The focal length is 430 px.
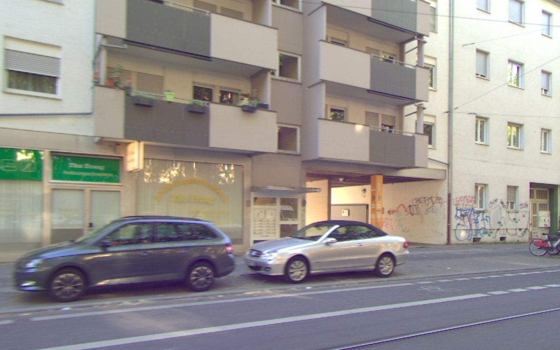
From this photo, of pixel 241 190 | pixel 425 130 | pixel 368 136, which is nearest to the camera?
pixel 241 190

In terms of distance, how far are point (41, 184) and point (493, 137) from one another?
21707mm

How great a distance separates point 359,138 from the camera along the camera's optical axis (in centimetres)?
1704

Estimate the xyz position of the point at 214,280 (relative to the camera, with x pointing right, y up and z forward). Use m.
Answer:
(-1.52, -2.34, 9.81)

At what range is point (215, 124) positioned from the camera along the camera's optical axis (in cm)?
1398

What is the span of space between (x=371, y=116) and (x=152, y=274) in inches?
545

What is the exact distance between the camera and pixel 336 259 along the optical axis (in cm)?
1042

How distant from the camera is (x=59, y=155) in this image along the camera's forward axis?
13164mm

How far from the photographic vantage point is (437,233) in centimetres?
2156

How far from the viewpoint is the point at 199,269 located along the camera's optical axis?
345 inches

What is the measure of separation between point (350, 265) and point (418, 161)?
372 inches

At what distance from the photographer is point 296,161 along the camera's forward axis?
17305mm

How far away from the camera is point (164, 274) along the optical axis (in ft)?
27.4

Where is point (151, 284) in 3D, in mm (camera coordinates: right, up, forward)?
(-2808, -2291, 9232)

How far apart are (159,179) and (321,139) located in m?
5.97

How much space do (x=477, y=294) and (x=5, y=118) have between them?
1290 centimetres

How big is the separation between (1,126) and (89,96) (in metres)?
2.70

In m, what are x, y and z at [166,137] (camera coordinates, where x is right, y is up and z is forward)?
(-3.42, 1.07, 13.14)

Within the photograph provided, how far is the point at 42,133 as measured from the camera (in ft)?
42.1

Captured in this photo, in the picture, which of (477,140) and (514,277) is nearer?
(514,277)

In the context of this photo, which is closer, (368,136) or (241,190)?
(241,190)

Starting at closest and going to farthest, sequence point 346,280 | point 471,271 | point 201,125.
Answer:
point 346,280 → point 471,271 → point 201,125
